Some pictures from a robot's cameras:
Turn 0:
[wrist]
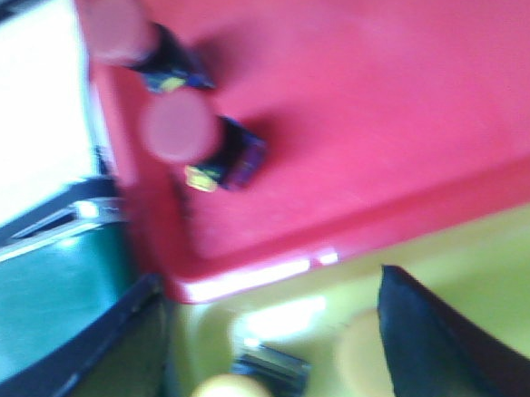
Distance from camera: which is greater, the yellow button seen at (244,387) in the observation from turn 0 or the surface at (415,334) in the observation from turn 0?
The yellow button seen at (244,387) in the observation from turn 0
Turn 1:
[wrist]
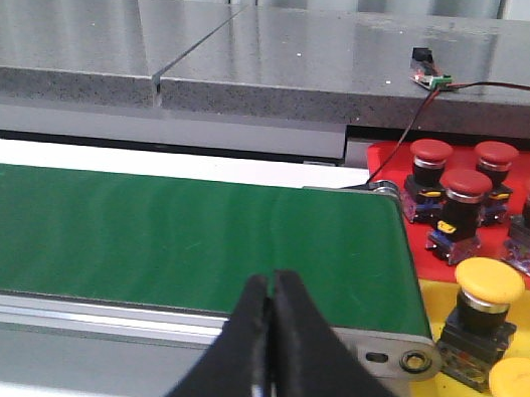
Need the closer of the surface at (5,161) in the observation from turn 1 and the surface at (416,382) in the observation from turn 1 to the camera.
The surface at (416,382) in the observation from turn 1
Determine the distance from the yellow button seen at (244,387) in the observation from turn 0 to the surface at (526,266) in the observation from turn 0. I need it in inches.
~6.0 in
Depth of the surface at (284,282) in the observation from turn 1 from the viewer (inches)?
~4.2 in
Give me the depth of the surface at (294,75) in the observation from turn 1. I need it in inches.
~23.1 in
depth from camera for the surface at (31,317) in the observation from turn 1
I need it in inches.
~11.2 in
